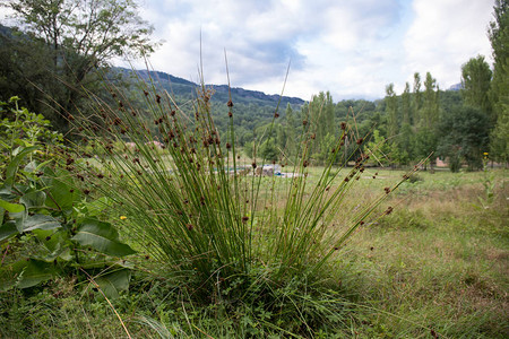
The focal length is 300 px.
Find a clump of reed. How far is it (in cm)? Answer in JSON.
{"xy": [220, 194], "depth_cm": 108.1}
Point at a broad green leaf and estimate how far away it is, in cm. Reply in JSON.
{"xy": [101, 237], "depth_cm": 101.9}
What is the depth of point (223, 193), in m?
1.087
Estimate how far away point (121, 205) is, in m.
1.104
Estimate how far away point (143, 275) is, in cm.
117.7
